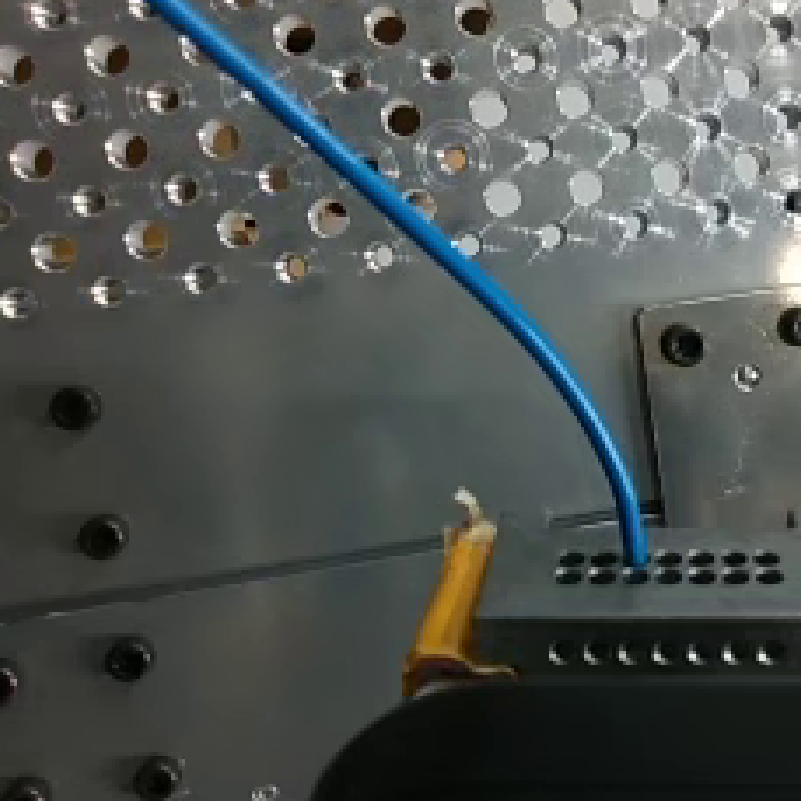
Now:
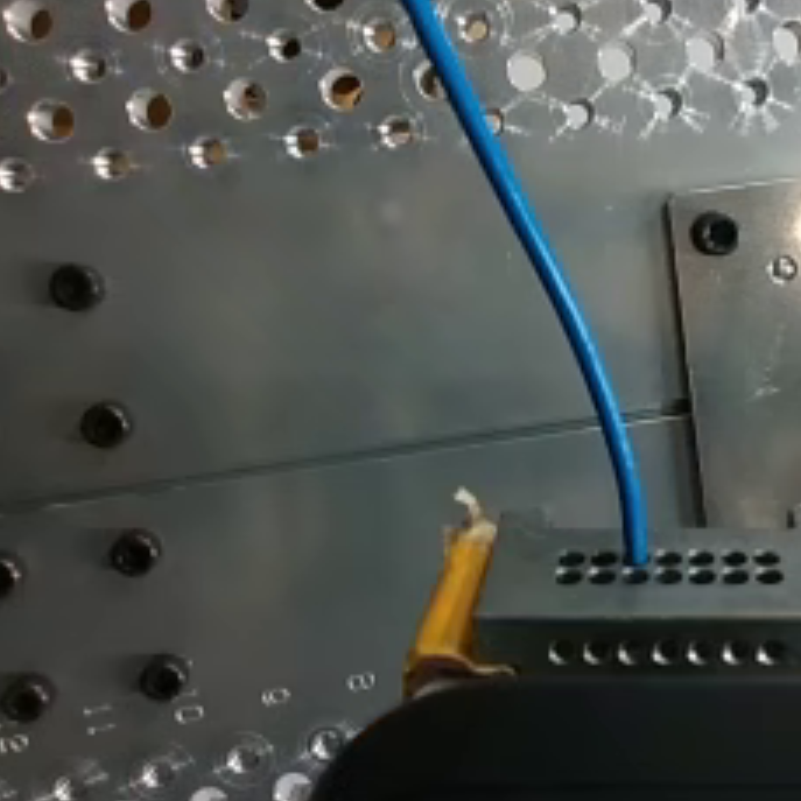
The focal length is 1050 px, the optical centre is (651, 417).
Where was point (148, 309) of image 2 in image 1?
[144, 426]
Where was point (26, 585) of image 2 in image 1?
[24, 692]
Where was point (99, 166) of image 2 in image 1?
[98, 294]
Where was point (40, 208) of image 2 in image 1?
[42, 334]
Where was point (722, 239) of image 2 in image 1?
[688, 350]
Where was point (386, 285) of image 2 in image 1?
[371, 398]
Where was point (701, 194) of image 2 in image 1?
[668, 308]
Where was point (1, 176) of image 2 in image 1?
[6, 305]
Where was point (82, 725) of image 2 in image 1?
out of view
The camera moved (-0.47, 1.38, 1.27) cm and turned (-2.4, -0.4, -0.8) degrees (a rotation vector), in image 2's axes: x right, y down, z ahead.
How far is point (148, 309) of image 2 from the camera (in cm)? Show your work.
Same point in image 1: (144, 426)
Lens distortion: small
With the camera's turn undone = (144, 426) rotated by (2.4, 0.4, 0.8) degrees = (153, 375)
Disparity in y = 375 - 309 = 66 px
Pixels from centre = 375 - 417 = -42 px
Depth = (focal length * move down - pixels from centre * move ahead) / disparity = (1050 * 1.38 - (-42) * 1.27) / 66 = (1449 - (-53.34)) / 66 = 1502.34 / 66 = 22.8 cm
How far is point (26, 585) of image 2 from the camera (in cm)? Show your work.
Same point in image 1: (24, 692)
Lens distortion: small
With the camera's turn undone = (24, 692) rotated by (2.4, 0.4, 0.8) degrees = (37, 636)
Disparity in y = 636 - 585 = 51 px
Pixels from centre = 636 - 417 = 219 px
Depth = (focal length * move down - pixels from centre * move ahead) / disparity = (1050 * 1.38 - 219 * 1.27) / 51 = (1449 - 278.13) / 51 = 1170.87 / 51 = 23.0 cm
